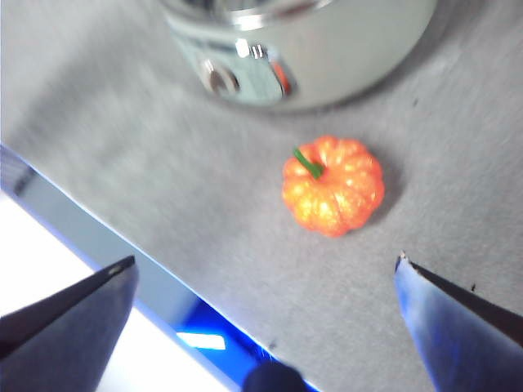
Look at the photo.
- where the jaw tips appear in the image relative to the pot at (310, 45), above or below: below
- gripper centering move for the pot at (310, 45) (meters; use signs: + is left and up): (-0.031, 0.077)
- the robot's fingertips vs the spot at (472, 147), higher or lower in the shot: lower
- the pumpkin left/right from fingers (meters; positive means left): -0.054
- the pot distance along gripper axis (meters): 0.170
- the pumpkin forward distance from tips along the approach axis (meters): 0.162
